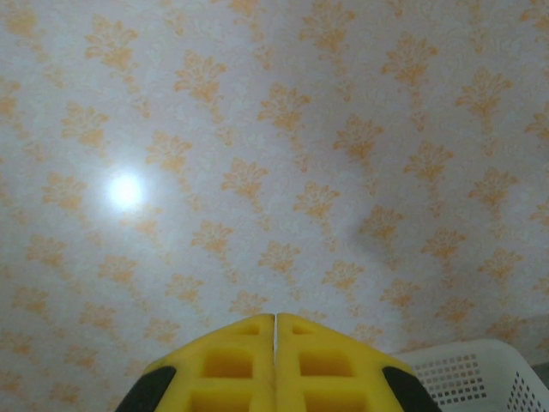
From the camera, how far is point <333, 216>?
43.1 cm.
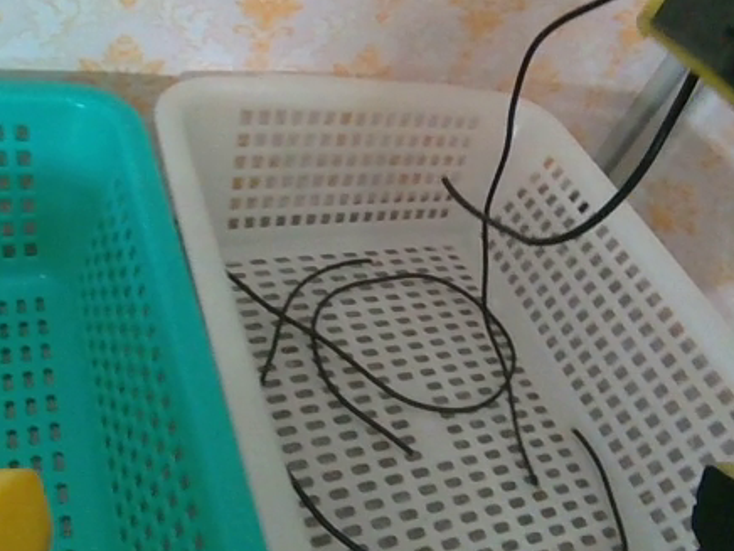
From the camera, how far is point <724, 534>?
8.8 cm.
